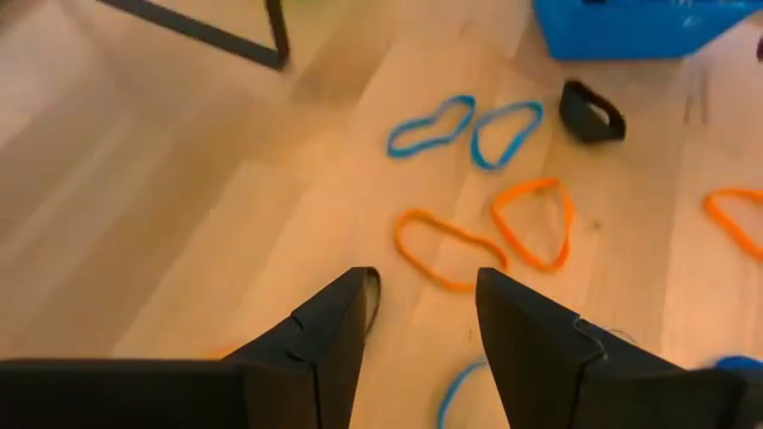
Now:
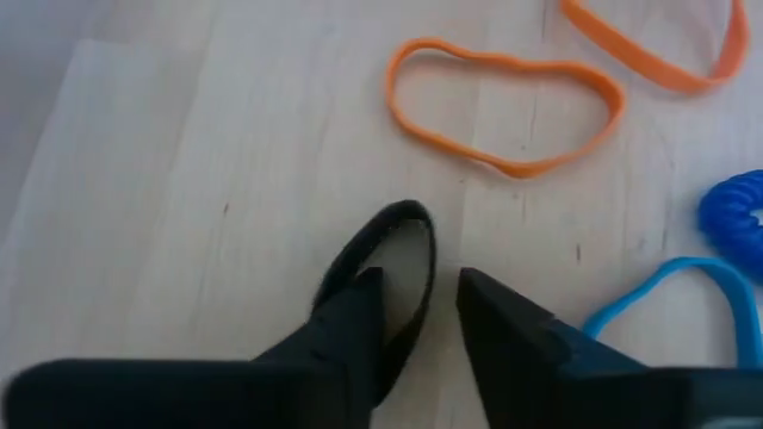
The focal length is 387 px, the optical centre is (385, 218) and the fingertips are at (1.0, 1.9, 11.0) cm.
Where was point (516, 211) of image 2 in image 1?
[446, 305]
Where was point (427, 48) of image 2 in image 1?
[421, 214]
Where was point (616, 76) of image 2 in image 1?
[509, 253]
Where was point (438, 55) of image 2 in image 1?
[426, 218]
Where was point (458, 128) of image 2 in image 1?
[428, 258]
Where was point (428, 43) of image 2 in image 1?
[423, 212]
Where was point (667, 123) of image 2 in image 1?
[531, 281]
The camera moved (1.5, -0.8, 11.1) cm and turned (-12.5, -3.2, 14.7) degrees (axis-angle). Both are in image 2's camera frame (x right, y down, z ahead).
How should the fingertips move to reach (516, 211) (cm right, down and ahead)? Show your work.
Same point in image 1: (446, 305)
Lens distortion: small
Corrected for the turn = (446, 305) rotated by (12.5, 3.2, -14.7) degrees = (476, 200)
Disparity in x = 476 − 516 = -40 px
Pixels from centre = 476 − 385 = 91 px
Depth = (focal length × move right − pixels from centre × move ahead) / disparity = (387 × 1.5 − 91 × 11.1) / (-40) = (580.5 − 1010.1) / (-40) = -429.6 / (-40) = 10.7 cm
Right of the camera = (x − centre x) × depth / focal length = (516 − 385) × 10.7 / 387 = 3.6 cm
Down from the camera = (y − centre y) × depth / focal length = (211 − 218) × 10.7 / 387 = -0.2 cm
Offset = (right, down, depth) − fingertips = (3.6, -0.2, 10.7) − (1.0, 1.9, 11.0) = (2.6, -2.1, -0.3) cm
Between the fingers? no
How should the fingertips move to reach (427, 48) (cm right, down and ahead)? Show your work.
Same point in image 1: (421, 214)
Lens distortion: small
Corrected for the turn = (421, 214) rotated by (12.5, 3.2, -14.7) degrees = (431, 116)
Disparity in y = 116 − 48 = 68 px
Pixels from centre = 116 − 218 = -102 px
Depth = (focal length × move down − pixels from centre × move ahead) / disparity = (387 × (-0.8) − (-102) × 11.1) / 68 = (-309.6 − (-1132.2)) / 68 = 822.6 / 68 = 12.1 cm
Right of the camera = (x − centre x) × depth / focal length = (427 − 385) × 12.1 / 387 = 1.3 cm
Down from the camera = (y − centre y) × depth / focal length = (48 − 218) × 12.1 / 387 = -5.3 cm
Offset = (right, down, depth) − fingertips = (1.3, -5.3, 12.1) − (1.0, 1.9, 11.0) = (0.3, -7.2, 1.1) cm
Between the fingers? no
